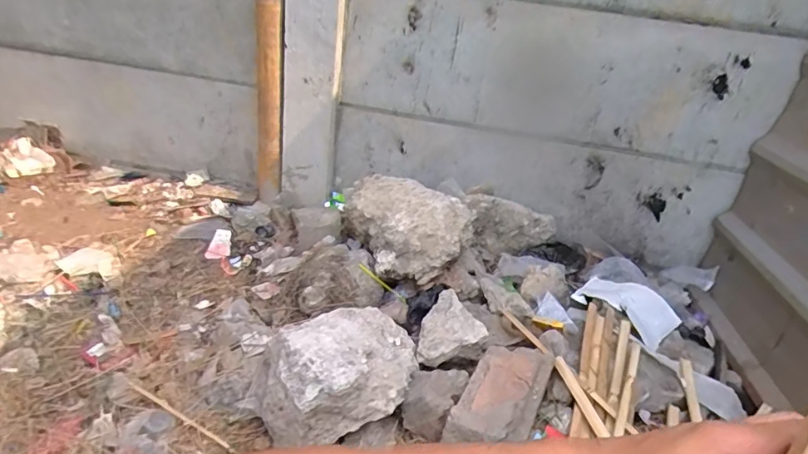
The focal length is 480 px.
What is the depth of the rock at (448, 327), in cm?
118.3
